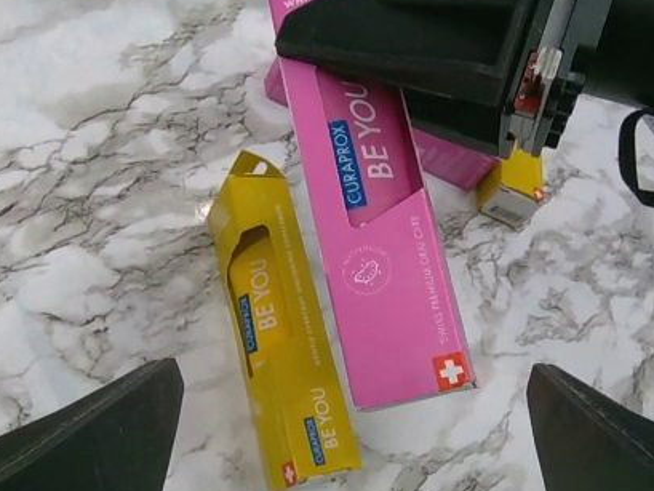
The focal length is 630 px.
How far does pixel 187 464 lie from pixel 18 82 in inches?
8.65

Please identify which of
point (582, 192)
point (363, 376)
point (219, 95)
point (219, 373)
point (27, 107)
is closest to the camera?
point (363, 376)

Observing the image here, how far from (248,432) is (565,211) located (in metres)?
0.322

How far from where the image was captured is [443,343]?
0.181 meters

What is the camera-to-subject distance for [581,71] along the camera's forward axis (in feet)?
0.614

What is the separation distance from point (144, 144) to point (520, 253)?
263 millimetres

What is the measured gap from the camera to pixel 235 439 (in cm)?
29.9

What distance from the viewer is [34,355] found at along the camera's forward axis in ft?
0.928

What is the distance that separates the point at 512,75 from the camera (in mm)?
196

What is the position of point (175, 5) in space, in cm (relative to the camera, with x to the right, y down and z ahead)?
(-9.7, -15.4, 42.7)

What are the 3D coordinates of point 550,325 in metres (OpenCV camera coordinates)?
(0.156, 0.056, 0.424)

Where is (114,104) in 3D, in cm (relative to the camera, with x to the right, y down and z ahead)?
(-11.8, -7.8, 36.9)

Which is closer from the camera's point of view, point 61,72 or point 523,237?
point 61,72

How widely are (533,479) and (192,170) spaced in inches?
10.59

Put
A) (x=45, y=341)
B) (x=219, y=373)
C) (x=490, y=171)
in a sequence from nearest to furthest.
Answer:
(x=45, y=341) → (x=219, y=373) → (x=490, y=171)

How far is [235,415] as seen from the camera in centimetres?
30.5

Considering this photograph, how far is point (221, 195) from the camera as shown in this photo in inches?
13.24

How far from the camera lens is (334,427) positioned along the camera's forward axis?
0.928 feet

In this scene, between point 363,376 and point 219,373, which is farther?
point 219,373

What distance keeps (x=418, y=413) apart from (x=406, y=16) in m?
0.220

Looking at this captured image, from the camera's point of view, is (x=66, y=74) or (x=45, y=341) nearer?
(x=45, y=341)

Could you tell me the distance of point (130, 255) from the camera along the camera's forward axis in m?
0.326

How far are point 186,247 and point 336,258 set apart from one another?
16.3 centimetres
